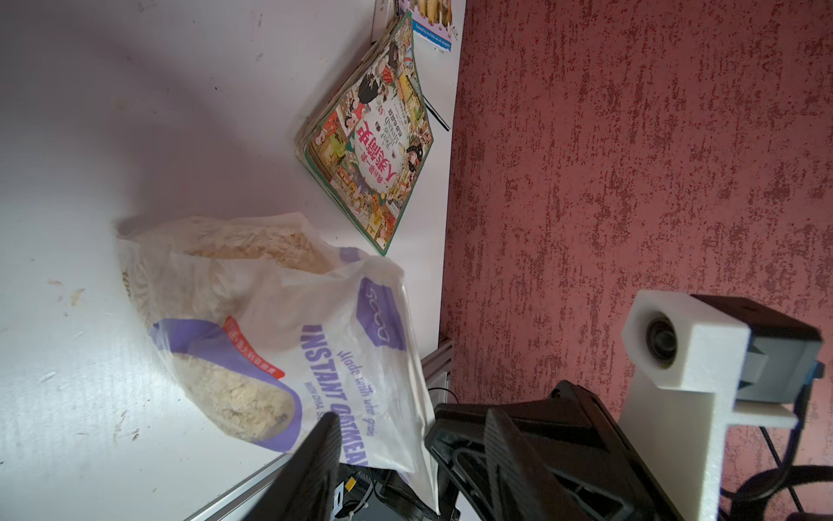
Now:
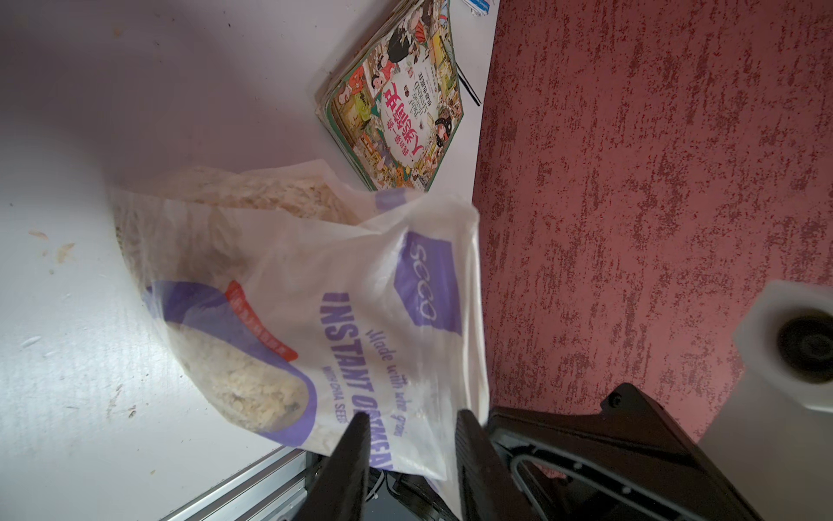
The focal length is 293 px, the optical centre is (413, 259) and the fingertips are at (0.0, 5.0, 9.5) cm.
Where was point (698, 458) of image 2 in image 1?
[601, 431]
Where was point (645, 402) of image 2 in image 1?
[575, 394]
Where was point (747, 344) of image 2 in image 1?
[628, 341]
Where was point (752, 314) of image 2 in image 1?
[629, 318]
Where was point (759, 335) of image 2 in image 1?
[634, 334]
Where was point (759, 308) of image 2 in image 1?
[633, 312]
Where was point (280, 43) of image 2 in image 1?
[261, 98]
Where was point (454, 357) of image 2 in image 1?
[406, 369]
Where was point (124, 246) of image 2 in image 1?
[131, 289]
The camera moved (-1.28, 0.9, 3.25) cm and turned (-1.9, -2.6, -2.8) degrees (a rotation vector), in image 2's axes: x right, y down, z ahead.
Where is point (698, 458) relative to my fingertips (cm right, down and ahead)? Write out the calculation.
In image 1: (601, 431)
Lens distortion: small
With the camera's turn undone = (601, 431) rotated by (1.9, 2.6, 2.8) degrees = (608, 432)
Disparity in x = 608 - 698 = -90 px
Pixels from centre = 608 - 413 = 195 px
Depth = (focal length * move right - pixels from centre * move ahead) / disparity = (293 * (-1.28) - 195 * 3.25) / (-90) = (-375.04 - 633.75) / (-90) = -1008.79 / (-90) = 11.2 cm
Right of the camera ≈ 10.9 cm
Down from the camera ≈ 7.2 cm
From the fingertips = (right, down, depth) - fingertips = (10.9, 7.2, 11.2) - (0.0, 5.0, 9.5) = (10.9, 2.2, 1.7) cm
Would closing now pinch that exact spot? no
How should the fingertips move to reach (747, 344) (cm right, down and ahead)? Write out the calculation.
In image 1: (628, 341)
Lens distortion: small
With the camera's turn undone = (628, 341) rotated by (1.9, 2.6, 2.8) degrees = (643, 344)
Disparity in x = 643 - 747 = -104 px
Pixels from centre = 643 - 413 = 230 px
Depth = (focal length * move right - pixels from centre * move ahead) / disparity = (293 * (-1.28) - 230 * 3.25) / (-104) = (-375.04 - 747.5) / (-104) = -1122.54 / (-104) = 10.8 cm
Right of the camera ≈ 12.4 cm
Down from the camera ≈ 3.0 cm
From the fingertips = (right, down, depth) - fingertips = (12.4, 3.0, 10.8) - (0.0, 5.0, 9.5) = (12.4, -2.0, 1.3) cm
Would closing now pinch that exact spot? no
